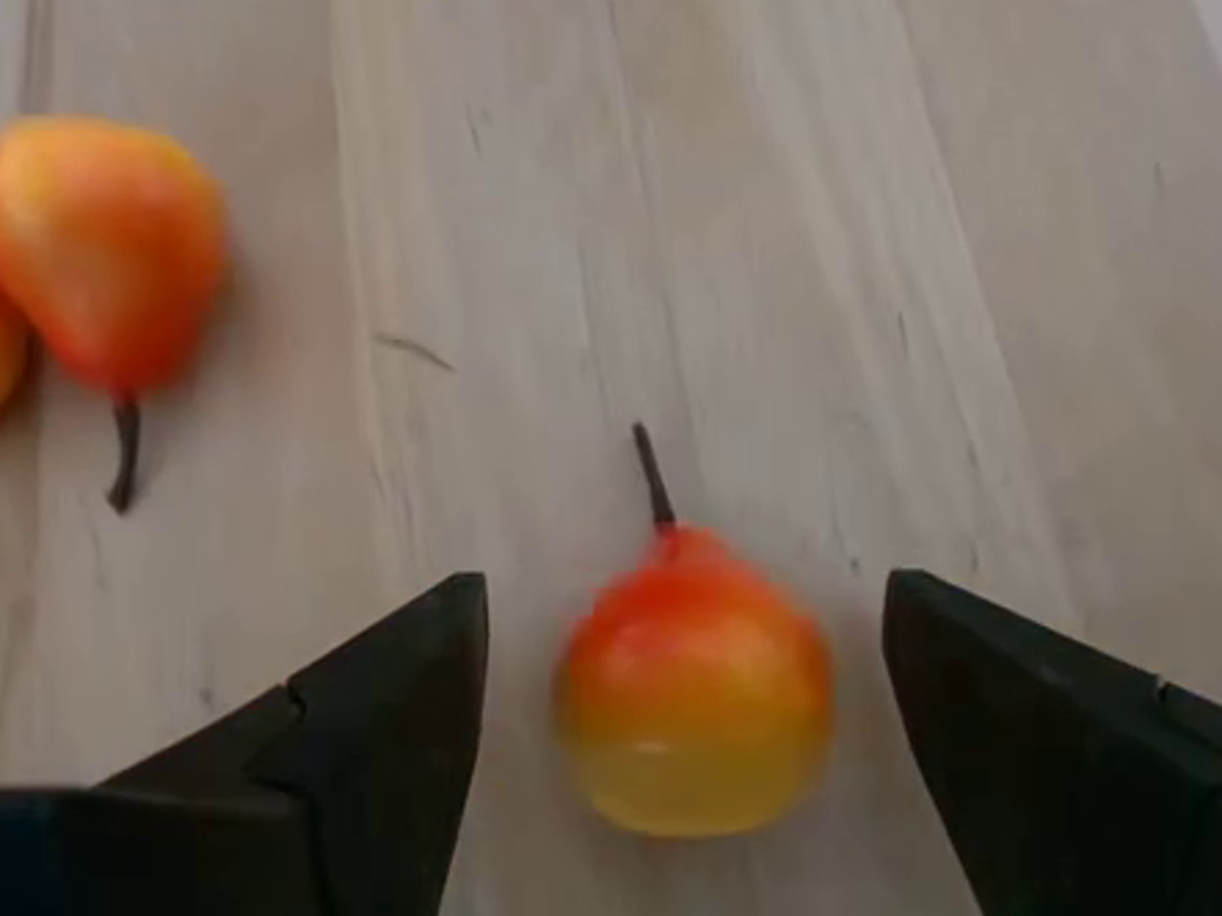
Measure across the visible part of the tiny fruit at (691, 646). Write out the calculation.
Actual size ~ 2.9 cm
Edge pixels: (591, 613), (832, 692)
Apparent size = sqrt((832 - 591)**2 + (692 - 613)**2) = 254 px
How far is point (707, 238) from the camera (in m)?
0.134
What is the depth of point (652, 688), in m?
0.092
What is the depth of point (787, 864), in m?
0.110
